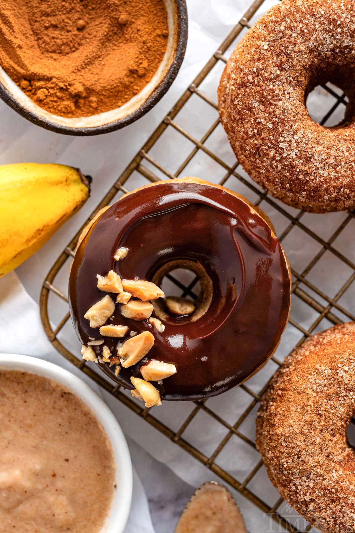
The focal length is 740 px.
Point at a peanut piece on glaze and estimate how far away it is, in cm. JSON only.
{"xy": [142, 289], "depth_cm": 27.5}
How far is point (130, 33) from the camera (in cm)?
30.8
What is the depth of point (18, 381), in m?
0.318
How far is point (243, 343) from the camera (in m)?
0.279
